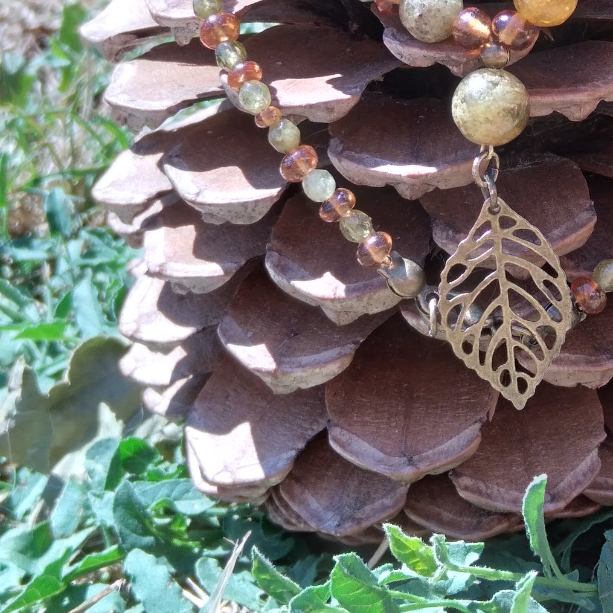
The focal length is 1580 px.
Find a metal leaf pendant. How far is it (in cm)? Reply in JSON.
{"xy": [505, 301], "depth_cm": 18.3}
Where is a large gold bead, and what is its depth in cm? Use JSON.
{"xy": [490, 107], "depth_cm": 17.3}
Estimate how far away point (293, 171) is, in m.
0.186
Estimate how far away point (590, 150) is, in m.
0.200
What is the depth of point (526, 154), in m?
0.194
